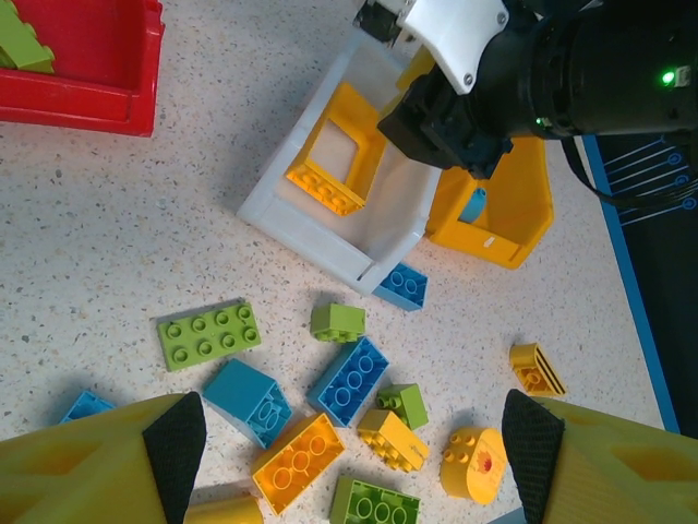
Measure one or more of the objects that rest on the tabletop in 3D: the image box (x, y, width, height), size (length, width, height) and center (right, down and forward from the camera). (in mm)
1. orange toy block: [252, 414, 93, 101]; [62, 37, 22]; [-37, 134, 292] mm

